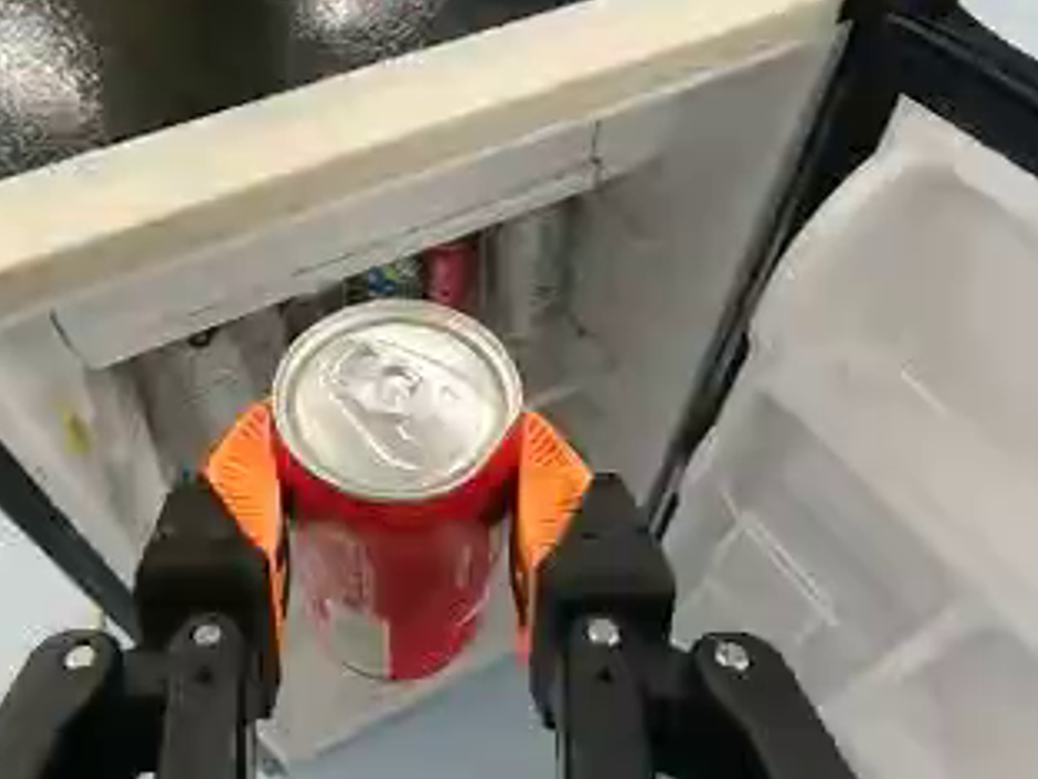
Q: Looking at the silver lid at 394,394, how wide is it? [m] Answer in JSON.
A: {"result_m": 0.053}
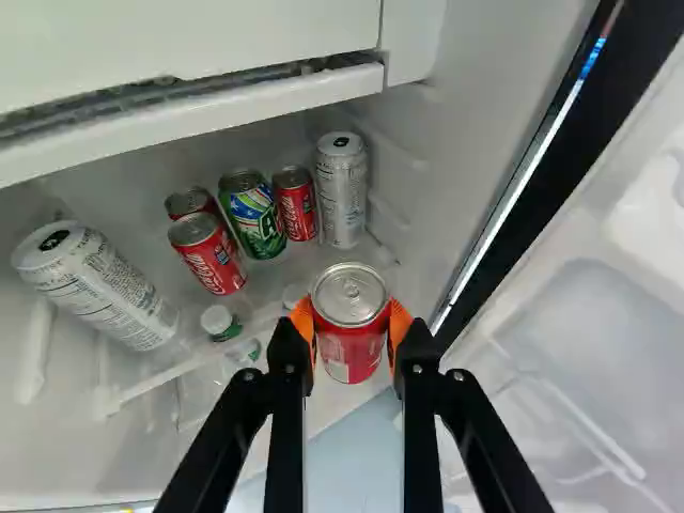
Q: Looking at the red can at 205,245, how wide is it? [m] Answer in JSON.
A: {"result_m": 0.056}
